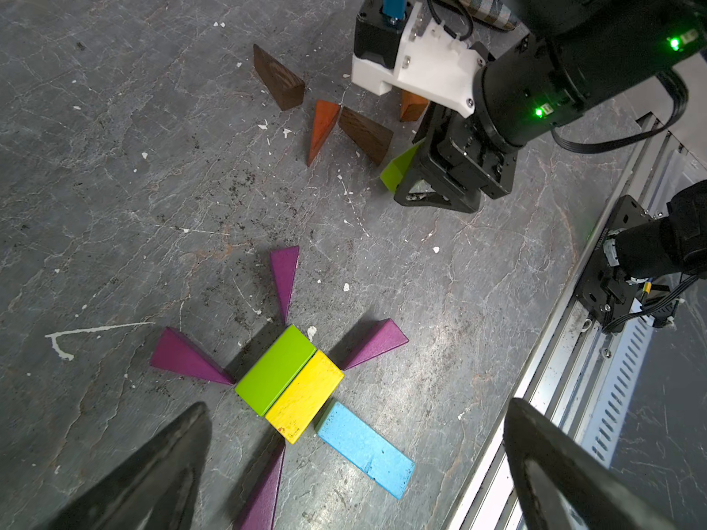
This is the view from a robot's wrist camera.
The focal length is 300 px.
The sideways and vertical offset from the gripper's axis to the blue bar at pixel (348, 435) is 0.7 cm left and 14.5 cm down.
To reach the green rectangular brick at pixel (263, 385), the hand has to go left.
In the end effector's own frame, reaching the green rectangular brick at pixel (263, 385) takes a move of 7.0 cm left, 9.4 cm down and 9.3 cm forward.
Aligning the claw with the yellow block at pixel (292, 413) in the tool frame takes 4.9 cm left and 11.2 cm down.
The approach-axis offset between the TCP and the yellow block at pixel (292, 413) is 8.5 cm.
